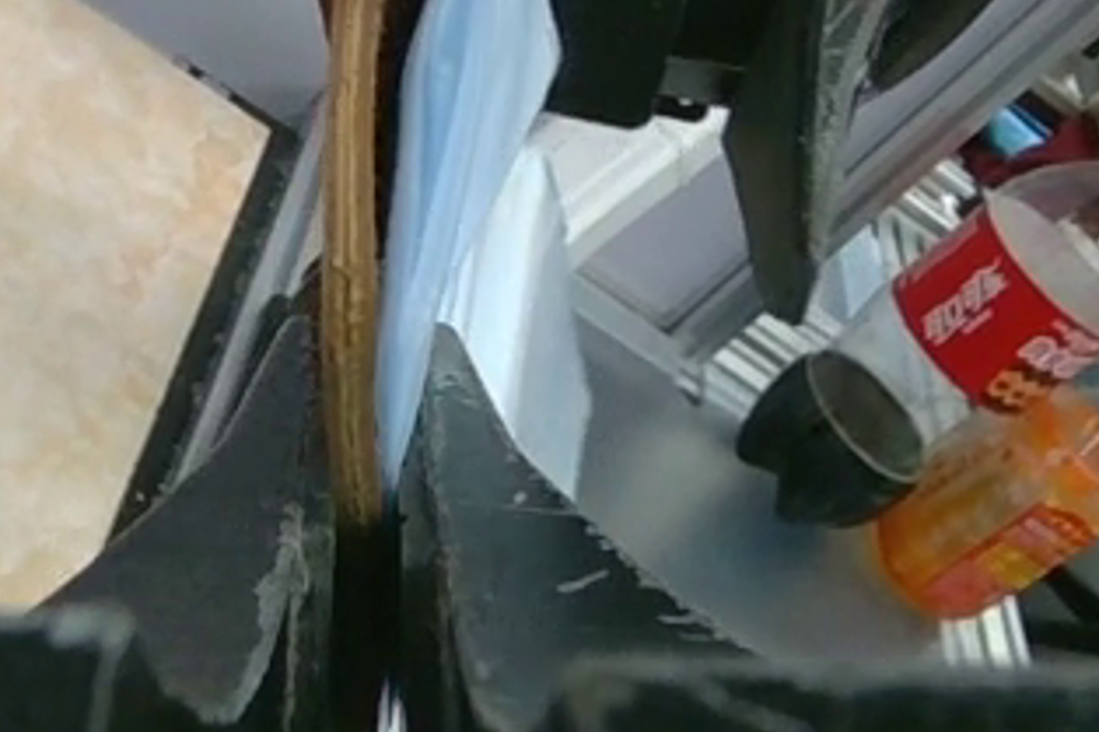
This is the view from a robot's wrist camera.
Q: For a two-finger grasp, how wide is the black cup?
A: 0.099 m
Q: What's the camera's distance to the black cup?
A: 0.908 m
